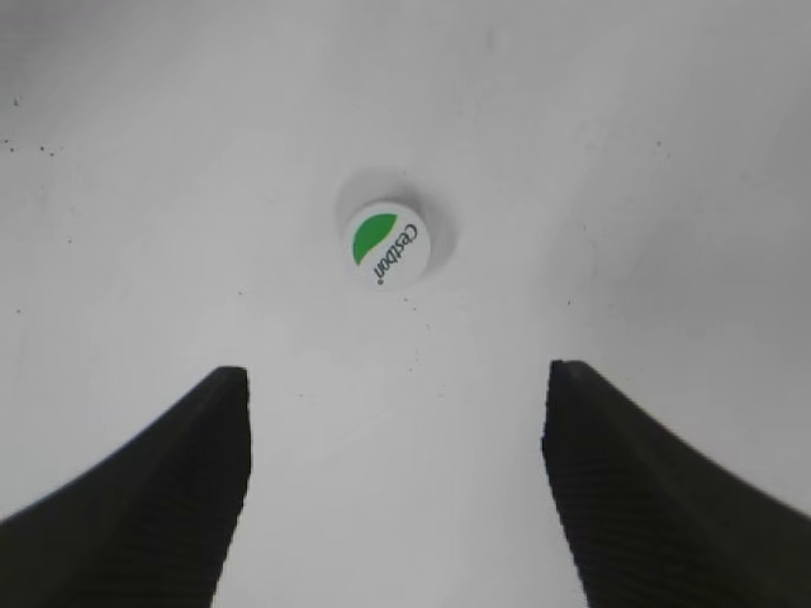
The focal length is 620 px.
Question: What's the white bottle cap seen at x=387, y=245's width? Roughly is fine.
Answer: about 1 inch

